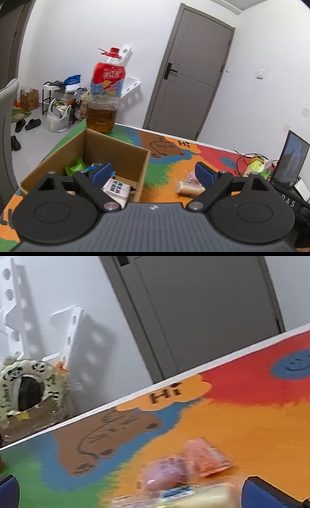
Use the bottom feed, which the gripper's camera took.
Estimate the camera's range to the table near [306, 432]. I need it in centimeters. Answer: 35.2cm.
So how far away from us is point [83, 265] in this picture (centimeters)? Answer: 183.0cm.
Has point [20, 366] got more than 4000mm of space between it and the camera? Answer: No.
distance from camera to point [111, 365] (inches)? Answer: 80.4in.
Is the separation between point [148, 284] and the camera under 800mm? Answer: No.
